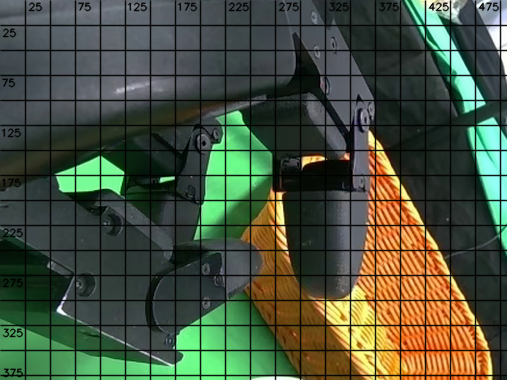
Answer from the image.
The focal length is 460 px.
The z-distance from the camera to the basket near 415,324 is 44.3 centimeters.
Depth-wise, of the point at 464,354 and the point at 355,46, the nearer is the point at 464,354.
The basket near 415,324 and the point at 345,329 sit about 21.5 centimeters from each other.
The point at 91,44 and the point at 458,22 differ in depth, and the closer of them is the point at 91,44.
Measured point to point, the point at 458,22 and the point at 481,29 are 33.4 centimeters apart.
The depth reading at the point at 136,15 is 6.2 centimeters.
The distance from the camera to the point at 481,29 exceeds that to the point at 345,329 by 84.9 centimeters.
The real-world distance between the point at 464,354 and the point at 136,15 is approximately 47.2 centimeters.
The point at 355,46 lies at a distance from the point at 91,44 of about 78.4 centimeters.
